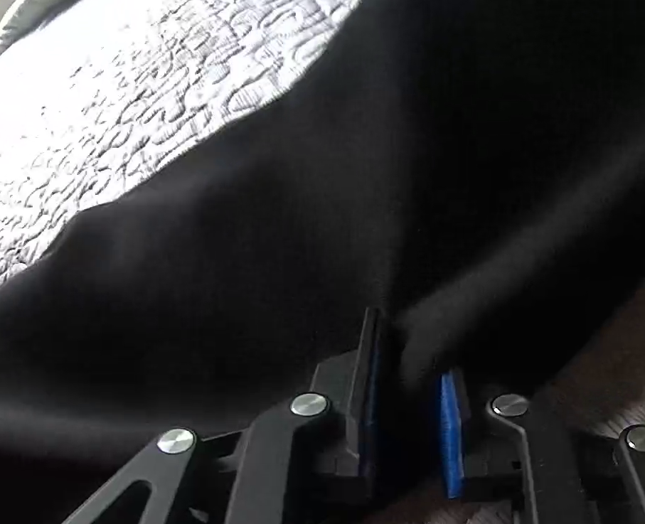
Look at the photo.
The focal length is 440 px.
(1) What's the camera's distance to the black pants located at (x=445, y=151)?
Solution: 116 mm.
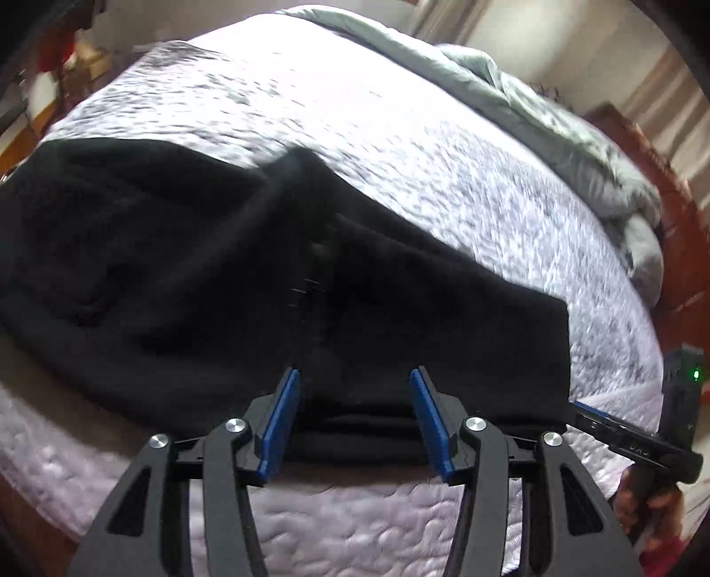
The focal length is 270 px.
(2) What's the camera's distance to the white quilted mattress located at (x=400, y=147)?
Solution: 335 mm.
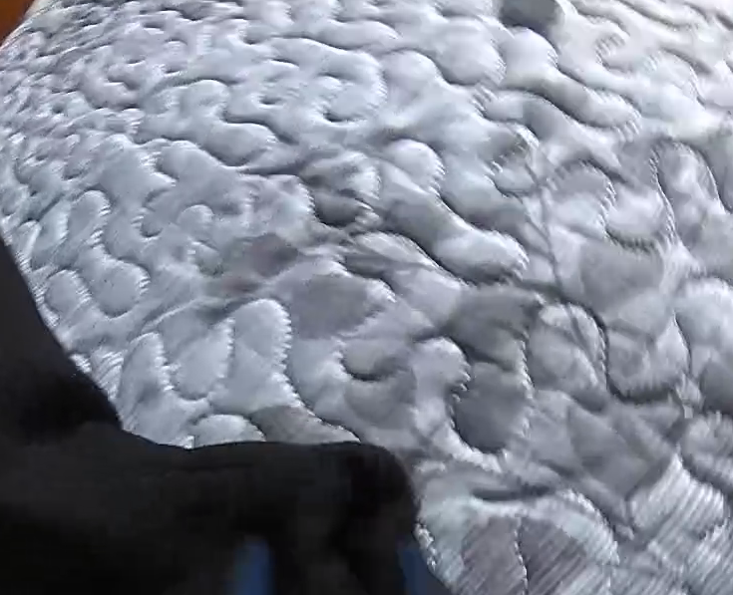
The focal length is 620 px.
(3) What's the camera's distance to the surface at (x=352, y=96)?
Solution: 208 mm.
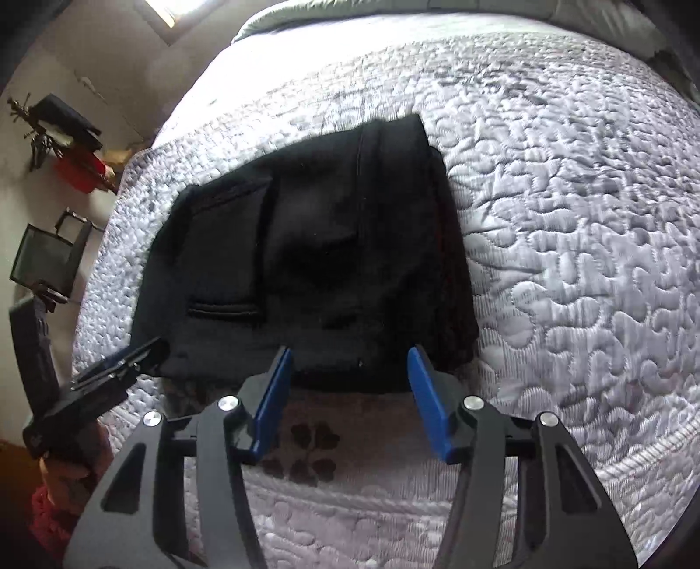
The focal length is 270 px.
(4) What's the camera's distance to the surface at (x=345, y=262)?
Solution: 135 mm.
